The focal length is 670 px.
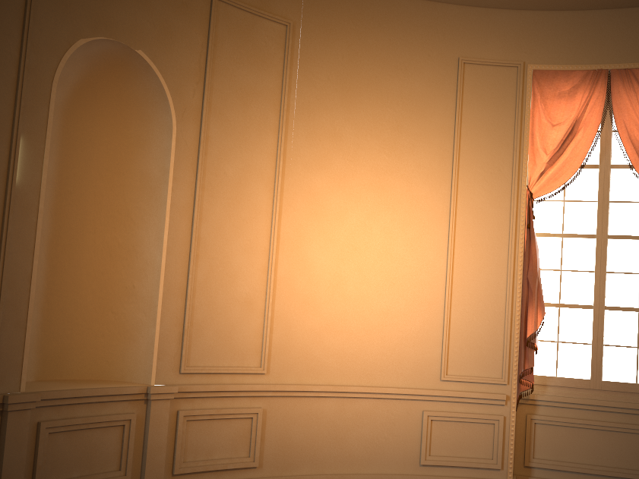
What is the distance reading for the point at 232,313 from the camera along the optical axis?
510 centimetres

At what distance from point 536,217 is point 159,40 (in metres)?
3.48

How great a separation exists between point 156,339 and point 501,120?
3433mm

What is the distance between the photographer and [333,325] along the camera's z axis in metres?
5.48

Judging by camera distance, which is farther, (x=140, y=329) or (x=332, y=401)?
(x=332, y=401)

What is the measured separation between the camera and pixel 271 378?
206 inches

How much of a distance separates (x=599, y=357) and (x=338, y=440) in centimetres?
234

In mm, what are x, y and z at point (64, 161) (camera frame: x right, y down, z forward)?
(-1734, -529, 4714)

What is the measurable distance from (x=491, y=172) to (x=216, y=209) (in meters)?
2.42

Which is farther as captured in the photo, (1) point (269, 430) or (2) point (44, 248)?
(1) point (269, 430)

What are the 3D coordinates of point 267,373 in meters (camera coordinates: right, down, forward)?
(-0.41, 1.04, 5.22)

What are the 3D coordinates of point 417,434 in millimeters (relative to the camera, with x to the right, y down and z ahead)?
(822, 1639, 5553)

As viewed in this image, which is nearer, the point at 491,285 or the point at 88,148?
the point at 88,148

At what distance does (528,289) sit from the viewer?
561cm

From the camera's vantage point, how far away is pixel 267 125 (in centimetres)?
536

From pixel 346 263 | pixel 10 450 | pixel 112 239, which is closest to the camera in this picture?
pixel 10 450

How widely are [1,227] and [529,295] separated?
3.97m

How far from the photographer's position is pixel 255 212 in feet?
17.3

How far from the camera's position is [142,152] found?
4944mm

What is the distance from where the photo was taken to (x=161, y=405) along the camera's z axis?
15.2 ft

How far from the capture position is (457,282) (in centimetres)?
572

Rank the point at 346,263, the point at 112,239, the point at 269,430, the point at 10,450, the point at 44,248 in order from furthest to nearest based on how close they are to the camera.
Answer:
the point at 346,263 > the point at 269,430 > the point at 112,239 > the point at 44,248 > the point at 10,450

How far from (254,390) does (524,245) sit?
258cm
